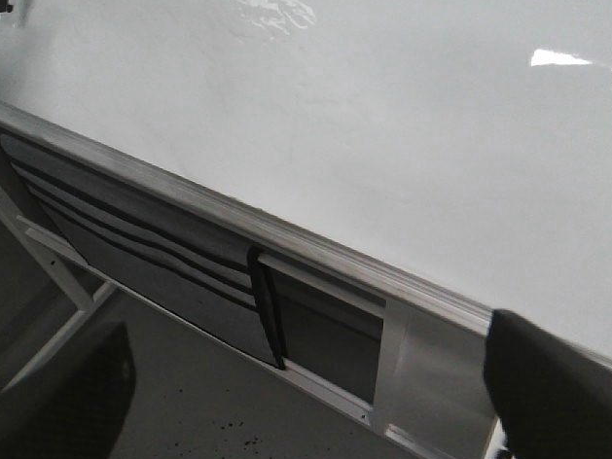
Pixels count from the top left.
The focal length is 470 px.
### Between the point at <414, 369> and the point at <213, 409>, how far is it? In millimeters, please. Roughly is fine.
Roughly 760mm

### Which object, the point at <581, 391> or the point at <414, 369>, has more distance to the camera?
The point at <414, 369>

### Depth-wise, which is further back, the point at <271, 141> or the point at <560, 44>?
The point at <271, 141>

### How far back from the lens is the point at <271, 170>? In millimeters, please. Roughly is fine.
Roughly 327mm

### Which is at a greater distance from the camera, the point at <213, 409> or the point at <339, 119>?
The point at <213, 409>

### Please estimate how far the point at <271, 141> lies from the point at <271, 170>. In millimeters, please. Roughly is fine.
Roughly 20mm

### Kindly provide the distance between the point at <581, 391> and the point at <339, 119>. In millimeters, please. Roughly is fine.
Roughly 234mm

